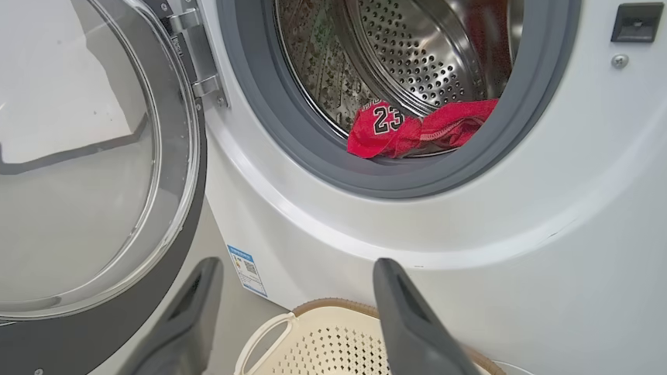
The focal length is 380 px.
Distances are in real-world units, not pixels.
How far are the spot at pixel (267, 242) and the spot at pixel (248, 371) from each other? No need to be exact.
Just about 0.20 m.
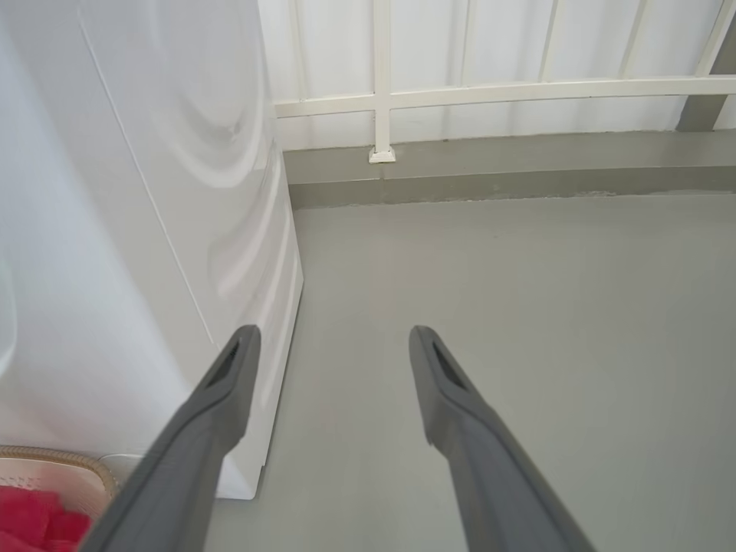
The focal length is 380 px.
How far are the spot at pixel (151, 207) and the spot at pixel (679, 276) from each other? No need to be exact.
Just about 0.97 m.
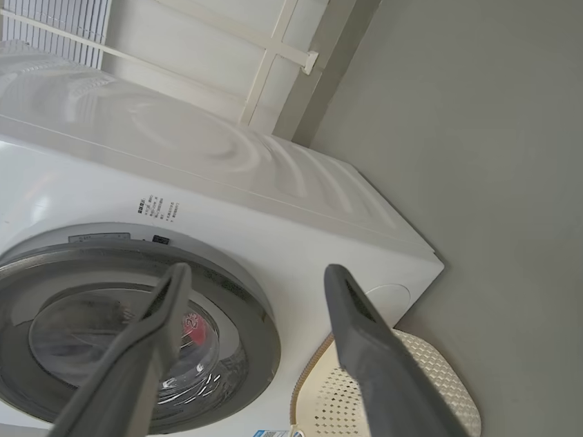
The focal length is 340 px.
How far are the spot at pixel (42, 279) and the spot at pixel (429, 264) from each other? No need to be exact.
Just about 0.59 m.
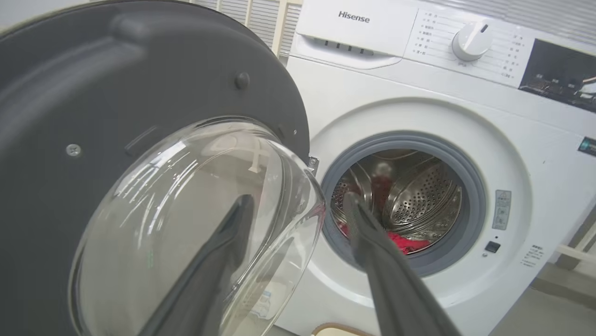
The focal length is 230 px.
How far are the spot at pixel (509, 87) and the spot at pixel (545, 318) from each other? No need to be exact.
Just about 1.37 m.
